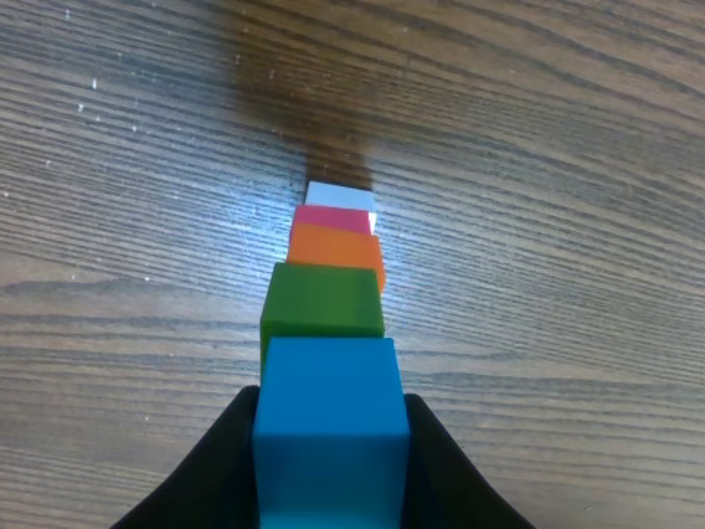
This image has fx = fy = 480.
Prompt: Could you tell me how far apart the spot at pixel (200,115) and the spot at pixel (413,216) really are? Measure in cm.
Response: Approximately 9.1 cm.

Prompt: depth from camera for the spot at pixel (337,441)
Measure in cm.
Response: Approximately 7.6 cm.

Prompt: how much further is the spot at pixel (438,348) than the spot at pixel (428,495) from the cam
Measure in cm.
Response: Approximately 16.0 cm.

